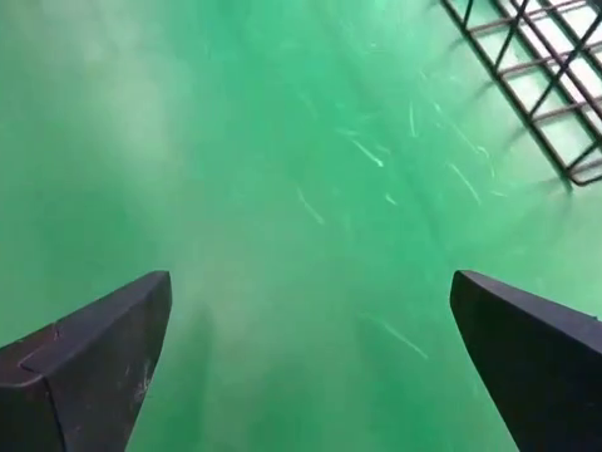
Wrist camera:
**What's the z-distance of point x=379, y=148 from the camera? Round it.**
Approximately 18 centimeters

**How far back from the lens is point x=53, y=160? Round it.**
Approximately 17 centimeters

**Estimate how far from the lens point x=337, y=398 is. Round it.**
Approximately 14 centimeters

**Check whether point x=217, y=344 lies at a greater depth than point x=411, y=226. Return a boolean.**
False

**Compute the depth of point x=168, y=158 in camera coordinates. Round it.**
Approximately 17 centimeters

